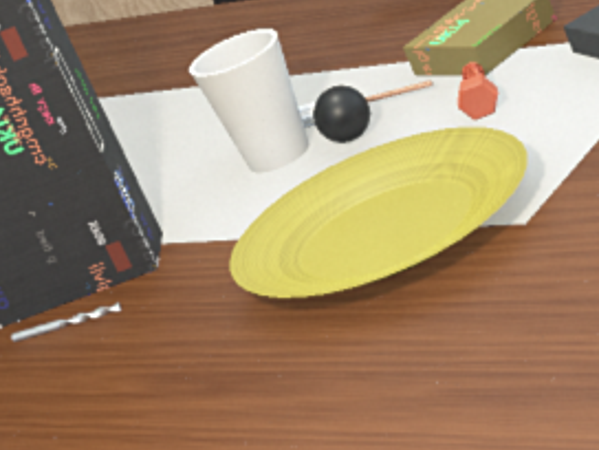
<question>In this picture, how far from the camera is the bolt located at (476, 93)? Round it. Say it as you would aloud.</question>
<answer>One hundred forty-three centimetres.</answer>
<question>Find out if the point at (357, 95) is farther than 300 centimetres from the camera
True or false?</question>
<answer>False.</answer>
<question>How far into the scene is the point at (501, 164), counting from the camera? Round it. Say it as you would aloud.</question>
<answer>One hundred thirty-two centimetres.</answer>
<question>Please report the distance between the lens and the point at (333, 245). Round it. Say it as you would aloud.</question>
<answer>One hundred thirty-four centimetres.</answer>
